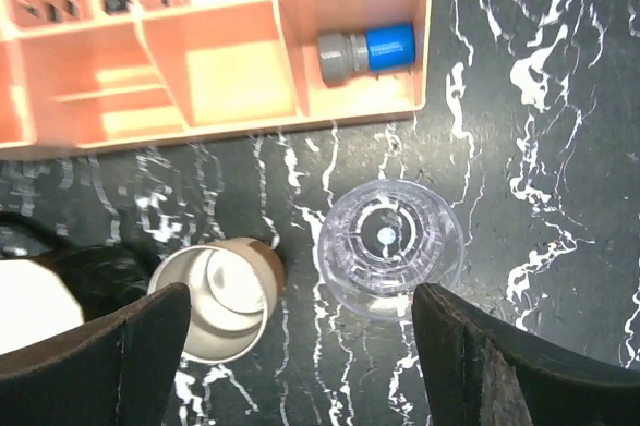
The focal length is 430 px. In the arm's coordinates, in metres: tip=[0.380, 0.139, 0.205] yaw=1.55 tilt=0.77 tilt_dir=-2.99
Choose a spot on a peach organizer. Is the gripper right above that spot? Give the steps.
Peach organizer: at (95, 64)
Where the gripper would land: (346, 234)
Error right in the picture ~ -0.184 m
Error up in the picture ~ 0.123 m
Picture right, in the arm's axes = (cos(yaw), sin(yaw)) = (cos(1.55), sin(1.55)) = (0.021, 1.000)
Picture up, in the arm's axes = (-sin(yaw), cos(yaw)) = (-1.000, 0.021)
Move = error right * picture right + error up * picture up = -0.184 * (0.021, 1.000) + 0.123 * (-1.000, 0.021) = (-0.127, -0.181) m
Goal = tip + move = (0.380, 0.139) + (-0.127, -0.181) = (0.253, -0.042) m
Length of the move = sqrt((-0.127)**2 + (-0.181)**2) = 0.221 m
Lined up (within 0.02 m)? 0.221 >= 0.02, so no
